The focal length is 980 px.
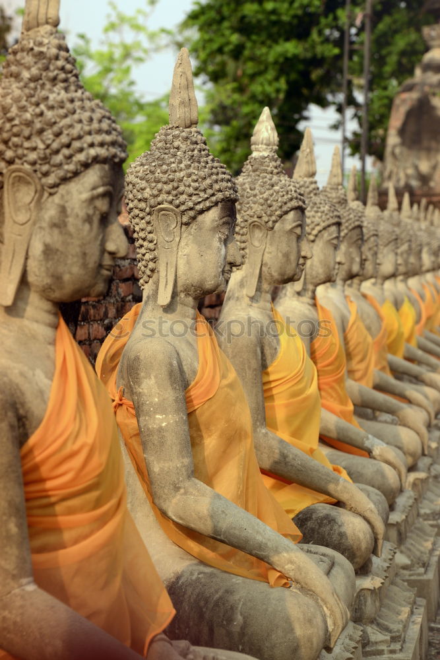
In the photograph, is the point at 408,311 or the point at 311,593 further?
the point at 408,311

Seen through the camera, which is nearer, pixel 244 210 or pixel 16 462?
pixel 16 462

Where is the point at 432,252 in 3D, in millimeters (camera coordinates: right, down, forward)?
(3158, -1152, 14625)

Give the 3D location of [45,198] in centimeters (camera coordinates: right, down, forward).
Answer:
(-48, -36, 269)

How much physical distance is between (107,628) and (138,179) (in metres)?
1.95

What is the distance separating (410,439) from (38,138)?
513cm

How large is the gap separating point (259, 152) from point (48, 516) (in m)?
3.28

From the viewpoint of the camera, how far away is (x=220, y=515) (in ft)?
11.7

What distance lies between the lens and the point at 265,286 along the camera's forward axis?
520 centimetres

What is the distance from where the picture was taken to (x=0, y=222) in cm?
266

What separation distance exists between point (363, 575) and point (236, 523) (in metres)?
1.69

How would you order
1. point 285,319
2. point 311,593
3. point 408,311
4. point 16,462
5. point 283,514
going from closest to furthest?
point 16,462 < point 311,593 < point 283,514 < point 285,319 < point 408,311

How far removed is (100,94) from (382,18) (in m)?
9.44

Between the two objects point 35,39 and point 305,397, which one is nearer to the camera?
point 35,39

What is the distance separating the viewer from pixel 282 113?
23312 millimetres

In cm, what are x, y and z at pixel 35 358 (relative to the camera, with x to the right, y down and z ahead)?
(-50, 8, 268)

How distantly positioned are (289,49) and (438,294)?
31.4 feet

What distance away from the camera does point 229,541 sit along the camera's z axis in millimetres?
3557

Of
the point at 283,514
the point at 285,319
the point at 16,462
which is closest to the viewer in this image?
the point at 16,462

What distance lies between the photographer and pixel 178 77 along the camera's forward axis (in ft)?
13.4

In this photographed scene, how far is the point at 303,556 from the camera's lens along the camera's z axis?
143 inches

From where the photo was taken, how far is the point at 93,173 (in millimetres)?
2762

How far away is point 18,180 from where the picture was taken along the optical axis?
105 inches
